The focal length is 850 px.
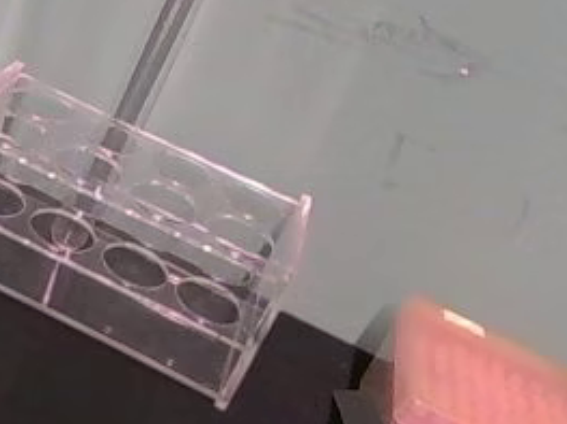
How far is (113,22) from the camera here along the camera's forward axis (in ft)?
1.285

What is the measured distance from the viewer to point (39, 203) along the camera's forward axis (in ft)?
1.296

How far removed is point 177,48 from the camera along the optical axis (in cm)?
39.3

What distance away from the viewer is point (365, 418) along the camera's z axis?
0.534 feet

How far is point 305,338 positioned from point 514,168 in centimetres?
12.6

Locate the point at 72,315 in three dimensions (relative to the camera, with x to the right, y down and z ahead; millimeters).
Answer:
(-90, 45, 358)

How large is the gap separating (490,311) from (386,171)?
3.36 inches

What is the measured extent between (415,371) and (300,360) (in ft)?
0.241

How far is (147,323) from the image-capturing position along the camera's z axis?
374mm

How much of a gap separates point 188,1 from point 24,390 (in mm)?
186

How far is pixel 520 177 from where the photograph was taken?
0.402m

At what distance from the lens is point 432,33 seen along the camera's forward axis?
1.240 feet

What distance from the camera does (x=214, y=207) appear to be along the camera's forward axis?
16.30 inches

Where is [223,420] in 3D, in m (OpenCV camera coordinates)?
(-0.026, 0.086, 0.357)

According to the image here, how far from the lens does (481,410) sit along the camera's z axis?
354mm

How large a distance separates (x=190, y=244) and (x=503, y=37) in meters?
0.167

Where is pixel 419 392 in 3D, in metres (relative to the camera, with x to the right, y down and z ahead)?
(0.050, 0.068, 0.344)

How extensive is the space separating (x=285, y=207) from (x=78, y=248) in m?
0.100
